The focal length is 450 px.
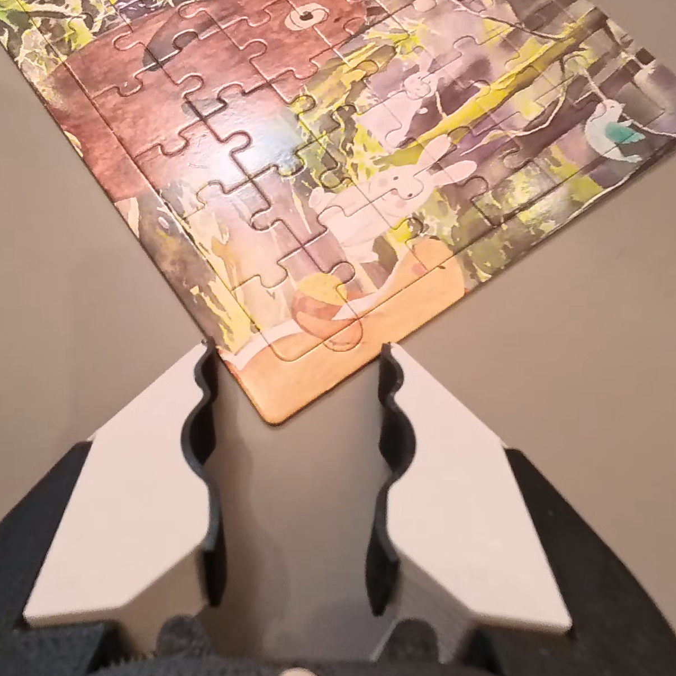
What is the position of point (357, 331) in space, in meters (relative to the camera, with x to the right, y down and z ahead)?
(0.005, -0.001, 0.159)

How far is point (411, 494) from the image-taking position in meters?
0.08

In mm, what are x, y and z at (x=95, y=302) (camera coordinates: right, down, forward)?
(-86, -12, 154)

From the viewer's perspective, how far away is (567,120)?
0.20 meters

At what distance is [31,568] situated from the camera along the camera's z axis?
60mm

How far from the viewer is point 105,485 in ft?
0.25

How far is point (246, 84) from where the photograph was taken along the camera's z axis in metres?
0.19

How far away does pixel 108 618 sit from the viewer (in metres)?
0.06

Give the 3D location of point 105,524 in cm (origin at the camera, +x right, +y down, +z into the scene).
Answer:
(-3.8, 3.1, 6.8)

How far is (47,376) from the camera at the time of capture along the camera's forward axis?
14.3 cm

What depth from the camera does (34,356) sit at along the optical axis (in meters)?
0.14

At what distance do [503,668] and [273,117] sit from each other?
0.624 feet

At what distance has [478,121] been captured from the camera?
0.20 metres
